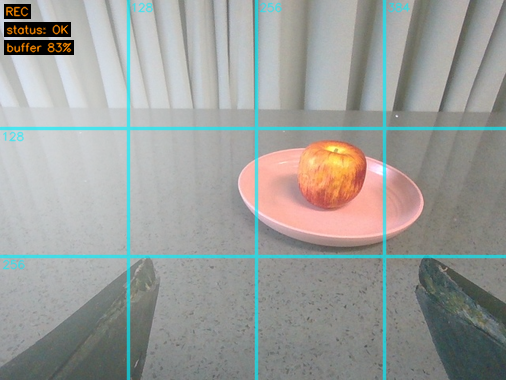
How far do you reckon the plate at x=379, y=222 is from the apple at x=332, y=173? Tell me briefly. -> Around 3 inches.
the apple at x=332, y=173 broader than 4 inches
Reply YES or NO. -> NO.
